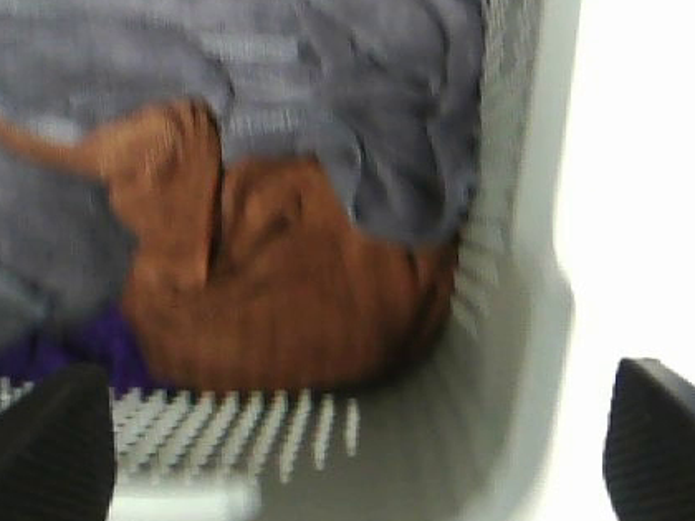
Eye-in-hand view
Please report the distance between the lens and the point at (667,121). Answer in inches. Roughly 14.7 inches
Please tell me the depth of the point at (449,164) as seen from the camera. Answer in inches. Roughly 14.3 inches
What's the z-distance of the point at (206,346) from the camera (inches)? Roughly 13.7 inches
In terms of distance to the camera, which is greater: the point at (412,364) or the point at (694,442)? The point at (412,364)
As seen in the photo, which lies farther from the camera: the point at (455,394) or the point at (571,404)? The point at (571,404)
Quick check: how far is the point at (206,346) from the point at (571,404) (inches)? Roughly 6.7 inches
How much is the distance from the point at (667,121) to the point at (694,442) (inches)? Roughly 12.2 inches
